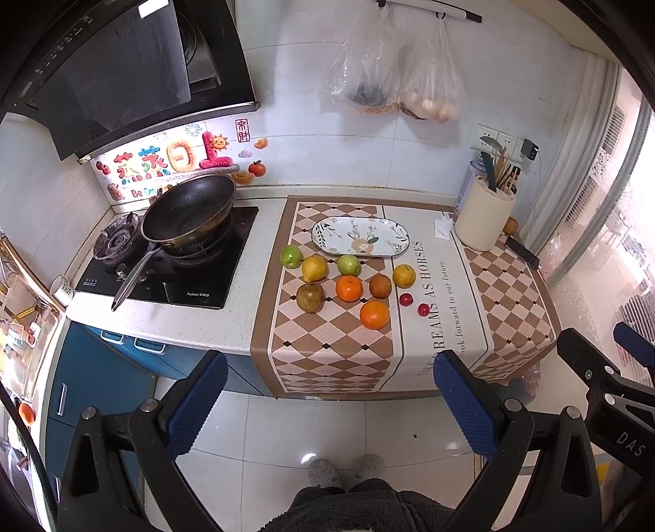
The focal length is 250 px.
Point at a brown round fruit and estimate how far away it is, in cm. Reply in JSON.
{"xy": [380, 283], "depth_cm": 56.7}
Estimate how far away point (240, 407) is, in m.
1.09
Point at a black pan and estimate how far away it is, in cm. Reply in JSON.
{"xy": [192, 209], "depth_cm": 69.7}
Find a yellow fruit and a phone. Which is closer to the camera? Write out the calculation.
Yellow fruit: pixel (315, 267), depth: about 58.7 cm
Phone: pixel (531, 259), depth: about 67.4 cm
Comparison: 58.7 < 67.4
Answer: yellow fruit
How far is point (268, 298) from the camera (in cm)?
58.8
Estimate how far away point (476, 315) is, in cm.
55.8
